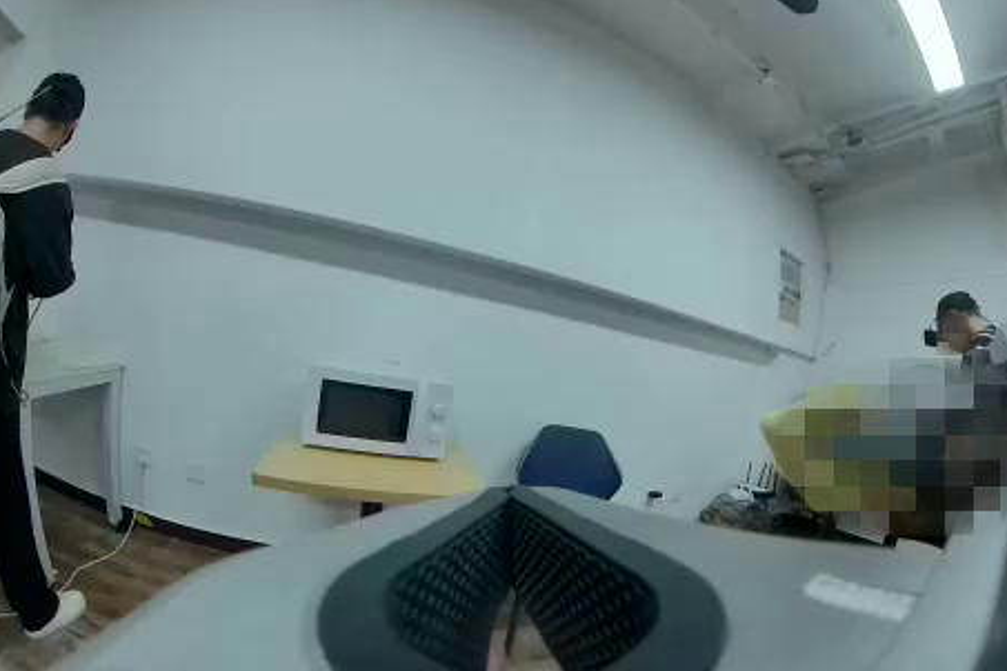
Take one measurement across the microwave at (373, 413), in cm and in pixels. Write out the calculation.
True size ≈ 46.0 cm
Edges: (304, 404), (450, 423)
Size in pixels = sqrt((450 - 304)^2 + (423 - 404)^2) = 147 px
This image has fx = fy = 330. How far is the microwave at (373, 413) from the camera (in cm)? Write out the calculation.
Distance from the camera = focal length * true size / size in pixels = 330 * 46.0 / 147 = 103.3 cm
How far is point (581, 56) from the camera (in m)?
1.612
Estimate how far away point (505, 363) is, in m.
1.586
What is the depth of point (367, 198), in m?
1.260
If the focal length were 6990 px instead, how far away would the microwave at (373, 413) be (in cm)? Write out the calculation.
Distance from the camera = focal length * true size / size in pixels = 6990 * 46.0 / 147 = 2187.3 cm
